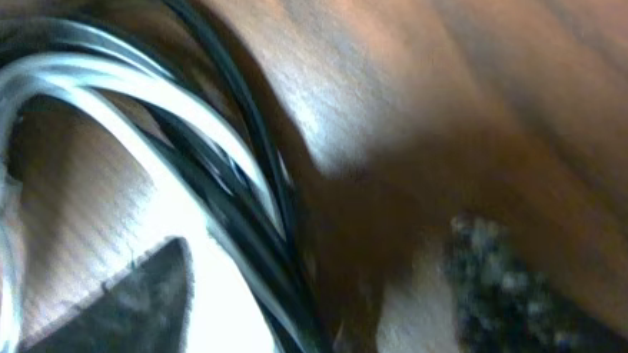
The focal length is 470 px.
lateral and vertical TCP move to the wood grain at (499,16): Right 1.4 inches / up 2.0 inches.
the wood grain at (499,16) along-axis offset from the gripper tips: 0.8 inches.
